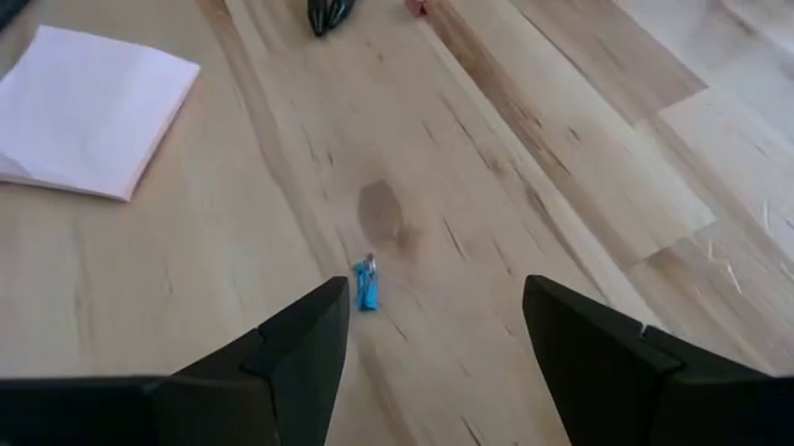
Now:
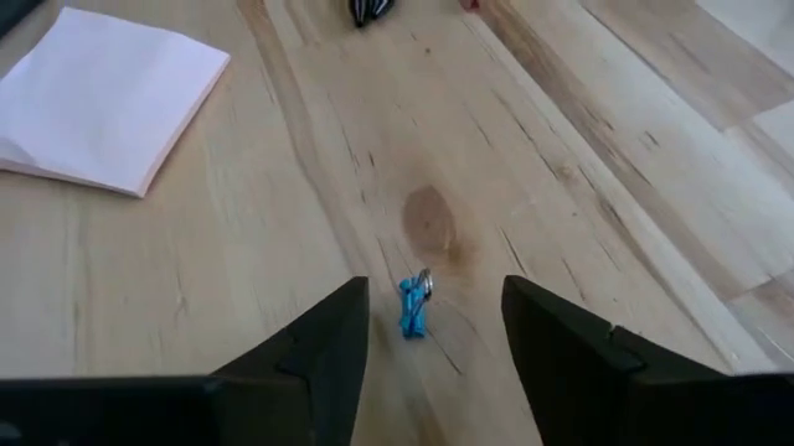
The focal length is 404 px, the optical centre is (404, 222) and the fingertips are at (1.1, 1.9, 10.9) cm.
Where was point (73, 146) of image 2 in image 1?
[63, 158]
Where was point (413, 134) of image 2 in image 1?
[368, 135]
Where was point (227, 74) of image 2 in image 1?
[198, 85]
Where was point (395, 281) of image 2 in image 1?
[351, 266]
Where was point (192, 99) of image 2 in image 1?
[167, 111]
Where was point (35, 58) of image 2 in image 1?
[18, 77]
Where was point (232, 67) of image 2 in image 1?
[203, 77]
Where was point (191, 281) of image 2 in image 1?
[176, 274]
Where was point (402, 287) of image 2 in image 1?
[356, 269]
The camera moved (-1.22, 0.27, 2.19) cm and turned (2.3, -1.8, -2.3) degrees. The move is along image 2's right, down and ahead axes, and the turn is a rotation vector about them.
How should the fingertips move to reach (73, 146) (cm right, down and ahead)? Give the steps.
Match in image 1: (63, 158)
Lens distortion: small
With the camera's turn undone = (63, 158) rotated by (-2.3, 1.8, 2.3) degrees = (89, 163)
Shift in y = 163 - 146 = 17 px
Pixels from centre = 163 - 222 = -59 px
Depth = (focal length * move down - pixels from centre * move ahead) / shift = (404 * 0.27 - (-59) * 2.19) / 17 = (109.08 - (-129.21)) / 17 = 238.29 / 17 = 14.0 cm
Right of the camera = (x - centre x) * depth / focal length = (73 - 404) * 14.0 / 404 = -11.5 cm
Down from the camera = (y - centre y) * depth / focal length = (146 - 222) * 14.0 / 404 = -2.6 cm
Offset = (right, down, depth) - fingertips = (-11.5, -2.6, 14.0) - (1.1, 1.9, 10.9) = (-12.6, -4.5, 3.1) cm
If I closed now, would that point be between the fingertips? no
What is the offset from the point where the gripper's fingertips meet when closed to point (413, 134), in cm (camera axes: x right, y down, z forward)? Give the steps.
Match in image 1: (368, 135)
Lens distortion: small
With the camera's turn undone = (368, 135) rotated by (-2.3, 1.8, 2.3) degrees = (384, 151)
Shift in x = 384 - 413 = -29 px
Pixels from centre = 384 - 404 = -20 px
Depth = (focal length * move right - pixels from centre * move ahead) / shift = (404 * (-1.22) - (-20) * 2.19) / (-29) = (-492.88 - (-43.8)) / (-29) = -449.08 / (-29) = 15.5 cm
Right of the camera = (x - centre x) * depth / focal length = (413 - 404) * 15.5 / 404 = 0.3 cm
Down from the camera = (y - centre y) * depth / focal length = (134 - 222) * 15.5 / 404 = -3.4 cm
Offset = (right, down, depth) - fingertips = (0.3, -3.4, 15.5) - (1.1, 1.9, 10.9) = (-0.8, -5.3, 4.6) cm
If I closed now, would that point be between the fingertips? no
